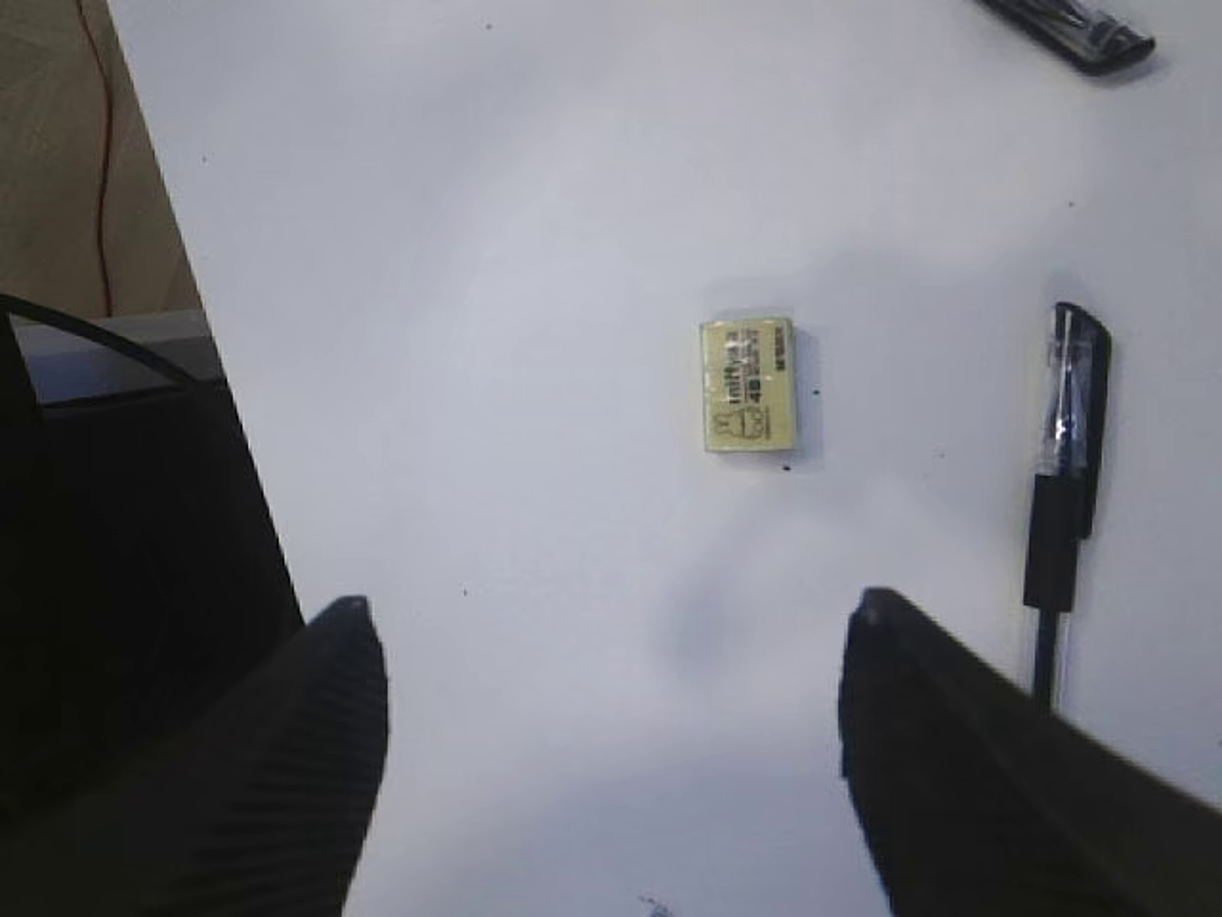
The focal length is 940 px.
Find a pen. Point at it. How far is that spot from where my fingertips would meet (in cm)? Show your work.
Where the fingertips would meet: pixel (606, 618), depth ≈ 12.1 cm
Pen: pixel (1062, 459), depth ≈ 21.0 cm
Ahead = object depth − fingertip depth = 21.0 − 12.1 = 8.9 cm
Right of the fingertips ≈ 10.1 cm
Down from the fingertips ≈ -1.7 cm
Total distance = √(ahead² + right² + down²) = √(8.9² + 10.1² + (-1.7)²) = 13.6 cm
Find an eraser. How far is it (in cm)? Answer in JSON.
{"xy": [749, 386], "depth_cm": 22.4}
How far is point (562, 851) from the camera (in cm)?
24.5
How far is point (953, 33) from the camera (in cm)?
22.8
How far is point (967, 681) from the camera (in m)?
0.092
